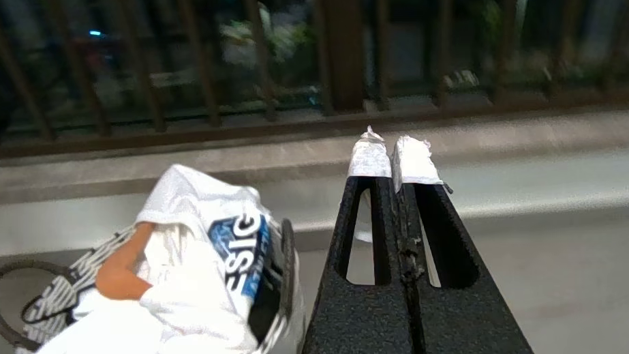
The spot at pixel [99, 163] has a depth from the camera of 39.9 inches.
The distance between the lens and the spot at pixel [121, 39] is 36.2 inches.
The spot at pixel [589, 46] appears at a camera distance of 35.1 inches.
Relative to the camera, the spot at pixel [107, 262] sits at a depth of 26.1 inches.
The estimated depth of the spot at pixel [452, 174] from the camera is 37.4 inches.
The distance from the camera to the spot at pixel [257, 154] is 38.2 inches.
